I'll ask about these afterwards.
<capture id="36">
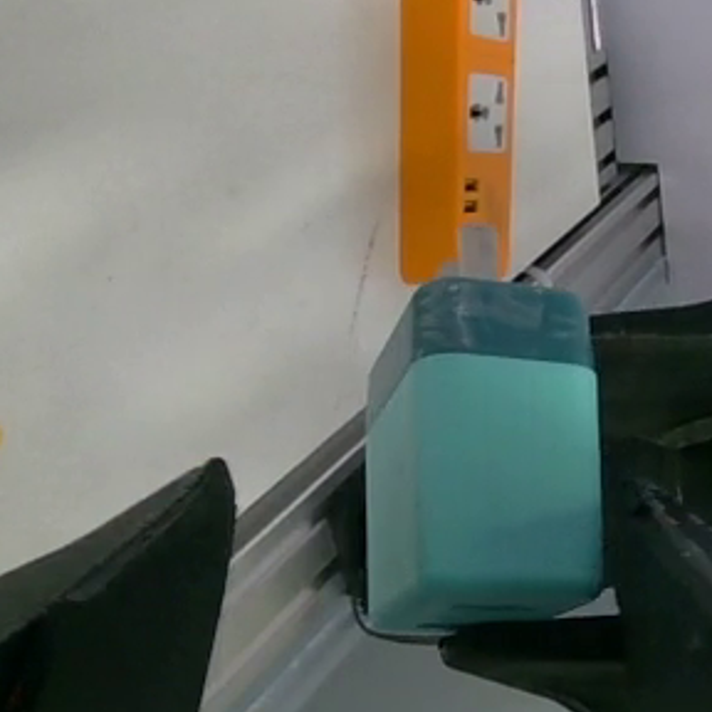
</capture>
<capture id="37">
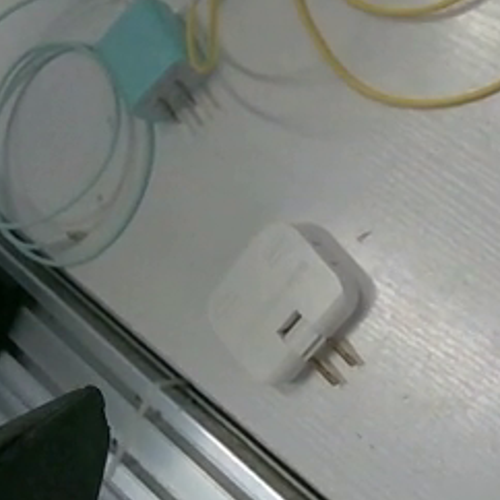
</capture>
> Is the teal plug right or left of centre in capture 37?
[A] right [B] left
[B] left
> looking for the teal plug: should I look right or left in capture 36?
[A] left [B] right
[B] right
